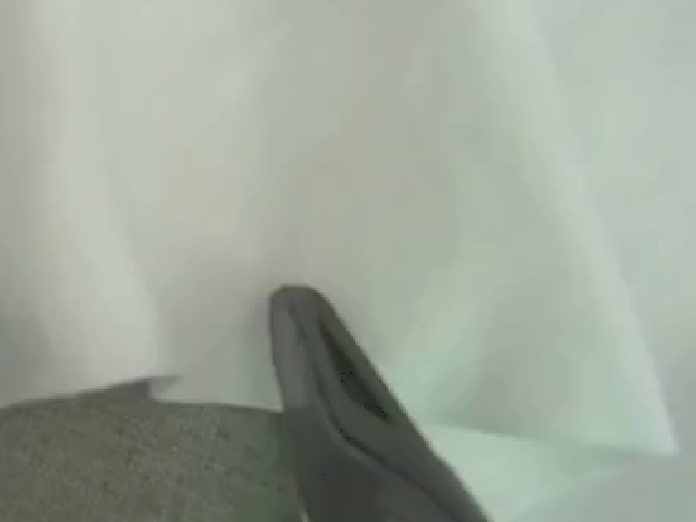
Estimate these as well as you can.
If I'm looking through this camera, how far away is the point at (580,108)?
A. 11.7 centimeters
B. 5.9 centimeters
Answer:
A. 11.7 centimeters
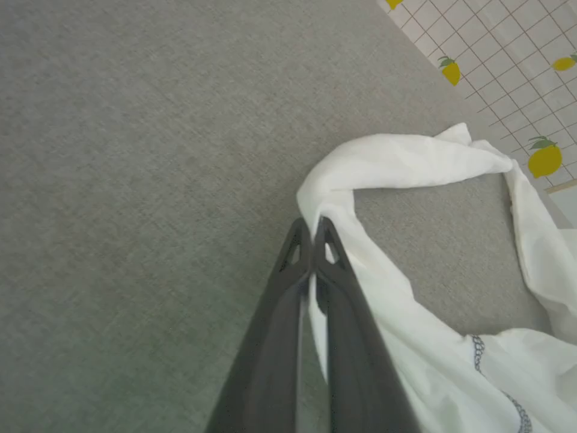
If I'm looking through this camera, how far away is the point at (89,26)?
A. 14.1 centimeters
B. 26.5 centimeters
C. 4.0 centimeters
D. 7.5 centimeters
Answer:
A. 14.1 centimeters
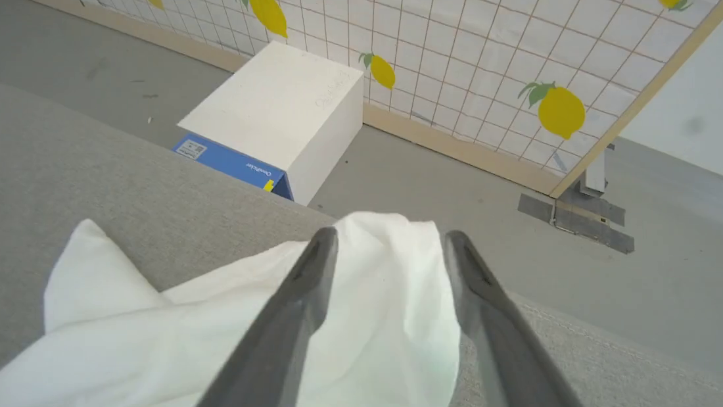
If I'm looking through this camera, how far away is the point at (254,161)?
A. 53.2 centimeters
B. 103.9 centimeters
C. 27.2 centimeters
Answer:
A. 53.2 centimeters
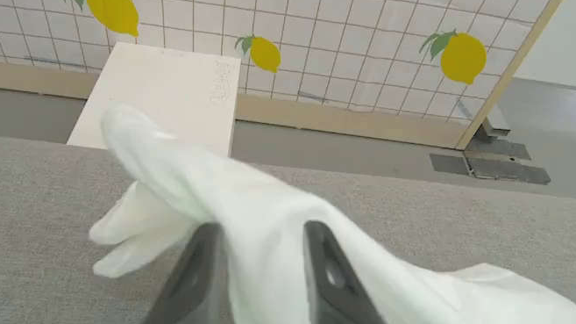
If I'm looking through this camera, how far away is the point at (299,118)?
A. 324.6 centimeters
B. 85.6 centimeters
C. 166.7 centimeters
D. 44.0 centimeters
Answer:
B. 85.6 centimeters
